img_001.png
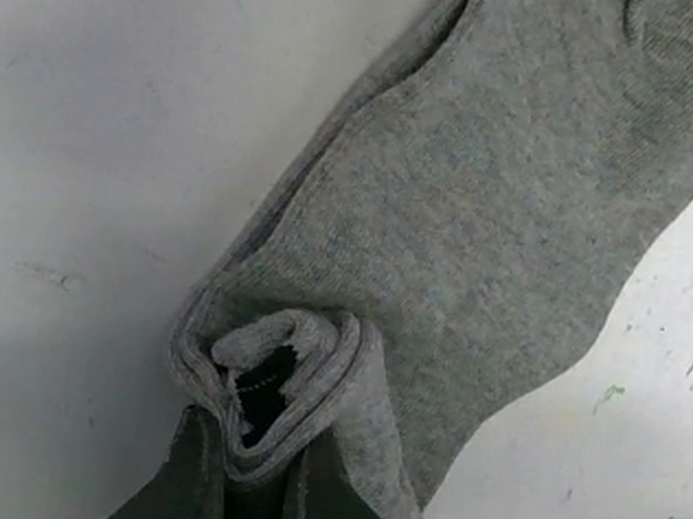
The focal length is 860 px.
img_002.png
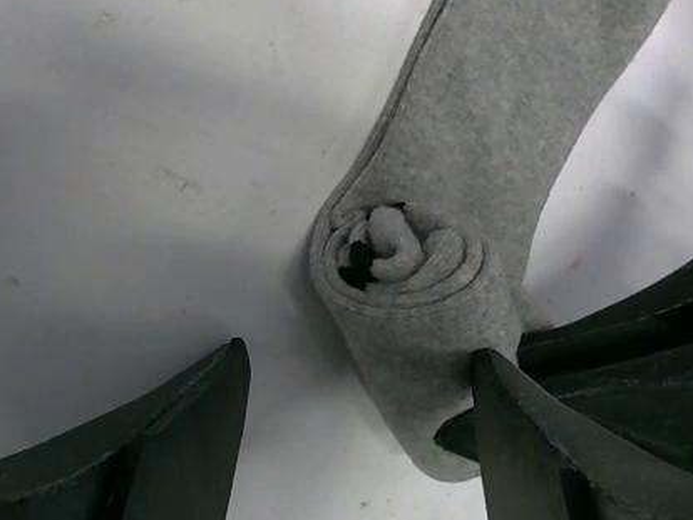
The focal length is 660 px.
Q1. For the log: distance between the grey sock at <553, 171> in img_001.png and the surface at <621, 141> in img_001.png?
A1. ~1.8cm.

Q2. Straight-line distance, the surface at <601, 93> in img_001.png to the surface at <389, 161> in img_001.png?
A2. ~5.0cm.

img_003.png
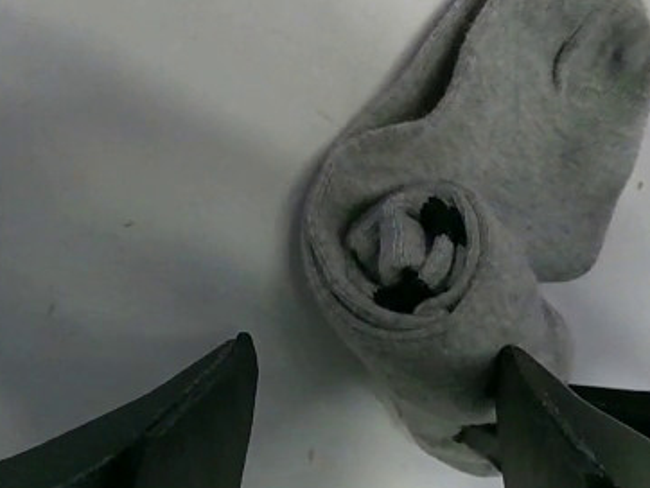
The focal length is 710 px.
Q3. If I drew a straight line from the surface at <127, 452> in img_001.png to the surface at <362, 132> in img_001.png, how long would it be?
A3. ~7.2cm.

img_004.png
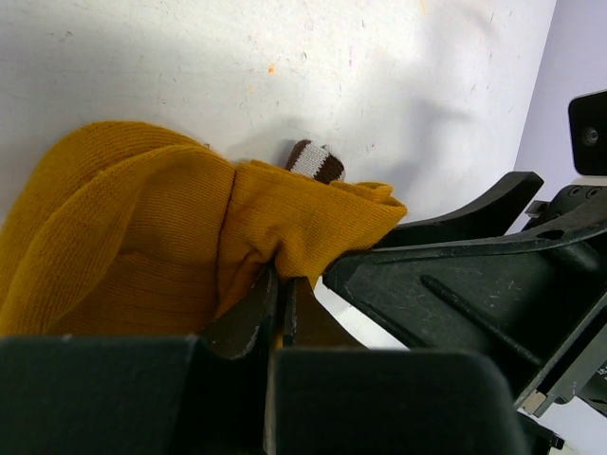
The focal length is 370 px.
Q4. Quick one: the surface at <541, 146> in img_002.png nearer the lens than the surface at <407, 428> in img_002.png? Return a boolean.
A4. False

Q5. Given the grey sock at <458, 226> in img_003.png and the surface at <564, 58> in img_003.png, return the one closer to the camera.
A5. The grey sock at <458, 226> in img_003.png.

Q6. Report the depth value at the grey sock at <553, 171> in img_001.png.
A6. ~17.8cm.

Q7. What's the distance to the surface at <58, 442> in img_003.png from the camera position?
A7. ~9.4cm.

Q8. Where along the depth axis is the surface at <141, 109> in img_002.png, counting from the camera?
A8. ~12.4cm.

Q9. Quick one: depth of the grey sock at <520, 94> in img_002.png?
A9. ~19.1cm.

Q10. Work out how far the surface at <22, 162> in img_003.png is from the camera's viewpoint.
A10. ~12.8cm.

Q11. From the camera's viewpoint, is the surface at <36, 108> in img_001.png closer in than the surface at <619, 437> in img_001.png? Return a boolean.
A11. True

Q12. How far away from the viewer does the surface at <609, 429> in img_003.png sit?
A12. ~9.2cm.

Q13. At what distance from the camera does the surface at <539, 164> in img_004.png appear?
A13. ~60.1cm.

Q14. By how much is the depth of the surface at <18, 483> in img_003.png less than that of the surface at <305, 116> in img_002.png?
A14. 7.1cm.

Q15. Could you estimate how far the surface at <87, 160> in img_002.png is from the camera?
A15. ~12.0cm.

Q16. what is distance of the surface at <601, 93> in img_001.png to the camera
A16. ~17.7cm.

